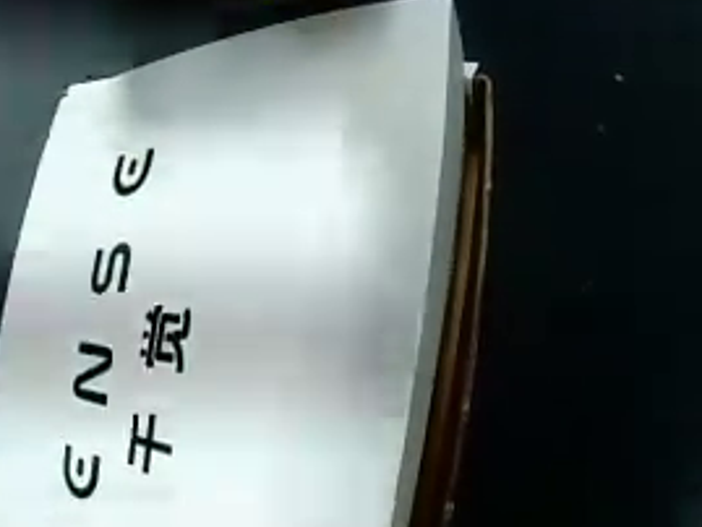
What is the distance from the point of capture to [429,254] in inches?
3.74

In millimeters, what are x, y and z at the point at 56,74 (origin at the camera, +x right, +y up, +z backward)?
(-140, 99, -233)

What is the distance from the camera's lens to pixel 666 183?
0.156 m

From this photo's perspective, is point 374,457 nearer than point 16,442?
Yes

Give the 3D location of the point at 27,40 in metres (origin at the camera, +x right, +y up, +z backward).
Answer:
(-0.172, 0.133, -0.251)

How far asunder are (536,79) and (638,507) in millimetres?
139

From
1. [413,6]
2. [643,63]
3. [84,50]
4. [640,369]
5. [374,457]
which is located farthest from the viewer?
[84,50]

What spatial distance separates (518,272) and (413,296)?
0.076m

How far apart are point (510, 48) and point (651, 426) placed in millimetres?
132

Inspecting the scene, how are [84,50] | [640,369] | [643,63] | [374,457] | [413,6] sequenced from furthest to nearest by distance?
1. [84,50]
2. [643,63]
3. [640,369]
4. [413,6]
5. [374,457]

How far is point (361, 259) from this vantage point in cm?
10.0

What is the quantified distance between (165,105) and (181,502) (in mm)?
100

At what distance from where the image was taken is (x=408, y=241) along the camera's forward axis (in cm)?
9.7

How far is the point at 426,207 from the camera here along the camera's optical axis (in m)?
0.097

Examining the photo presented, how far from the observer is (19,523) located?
0.400ft

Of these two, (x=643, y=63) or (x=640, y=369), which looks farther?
(x=643, y=63)

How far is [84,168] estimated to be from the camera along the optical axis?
5.77 inches

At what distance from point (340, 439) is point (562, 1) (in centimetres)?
17.9

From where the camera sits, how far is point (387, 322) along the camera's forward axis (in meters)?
0.095

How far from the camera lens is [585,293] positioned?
0.153 meters

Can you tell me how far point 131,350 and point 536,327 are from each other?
110 mm

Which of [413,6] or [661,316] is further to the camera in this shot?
[661,316]

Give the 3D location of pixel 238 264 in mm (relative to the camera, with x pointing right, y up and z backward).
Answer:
(-23, 0, -111)
